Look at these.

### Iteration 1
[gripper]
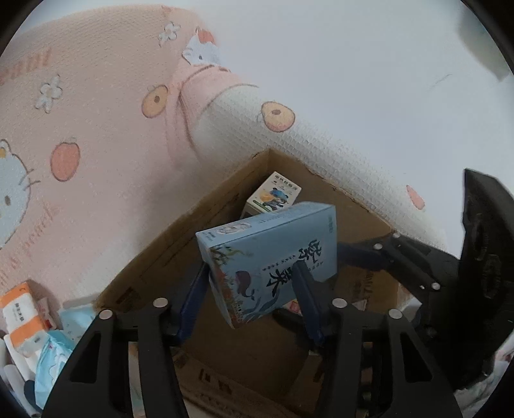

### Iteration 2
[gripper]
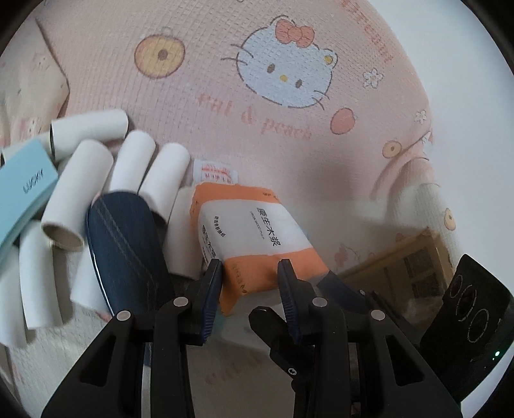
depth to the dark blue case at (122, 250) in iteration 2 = 11.7 cm
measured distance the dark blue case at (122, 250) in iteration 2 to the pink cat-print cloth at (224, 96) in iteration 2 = 23.4 cm
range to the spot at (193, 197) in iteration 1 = 41.1 cm
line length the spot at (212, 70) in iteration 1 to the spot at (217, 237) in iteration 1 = 35.6 cm
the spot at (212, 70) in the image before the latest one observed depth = 30.0 cm
